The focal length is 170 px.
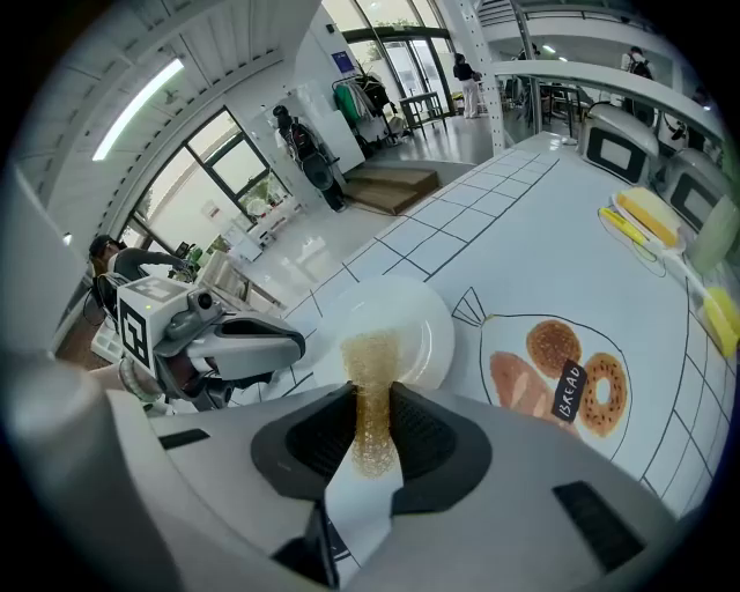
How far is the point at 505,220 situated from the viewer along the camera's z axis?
192 millimetres

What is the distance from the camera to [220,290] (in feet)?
3.132

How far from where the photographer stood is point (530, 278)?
5.61 inches

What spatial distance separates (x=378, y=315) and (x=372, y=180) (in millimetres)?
2544

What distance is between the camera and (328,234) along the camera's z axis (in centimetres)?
212.1

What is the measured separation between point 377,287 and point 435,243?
0.098 m

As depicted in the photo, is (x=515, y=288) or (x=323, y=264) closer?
(x=515, y=288)

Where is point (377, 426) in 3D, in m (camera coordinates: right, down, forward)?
(0.002, 0.080, 0.095)

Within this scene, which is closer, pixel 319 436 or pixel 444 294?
pixel 319 436

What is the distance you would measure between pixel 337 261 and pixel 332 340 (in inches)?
64.75

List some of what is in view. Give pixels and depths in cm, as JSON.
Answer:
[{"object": "plate", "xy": [423, 325], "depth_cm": 16.1}]

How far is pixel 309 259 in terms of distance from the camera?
199.8 centimetres

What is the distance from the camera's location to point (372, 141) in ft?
8.920

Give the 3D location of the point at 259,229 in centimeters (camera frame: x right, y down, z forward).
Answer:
(-206.5, -124.8, 270.4)

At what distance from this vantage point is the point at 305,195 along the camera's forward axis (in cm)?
262.1

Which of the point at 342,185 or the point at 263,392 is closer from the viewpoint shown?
the point at 263,392

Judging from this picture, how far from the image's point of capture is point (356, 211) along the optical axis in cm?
216.6

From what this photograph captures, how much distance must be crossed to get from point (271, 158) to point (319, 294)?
3144 mm
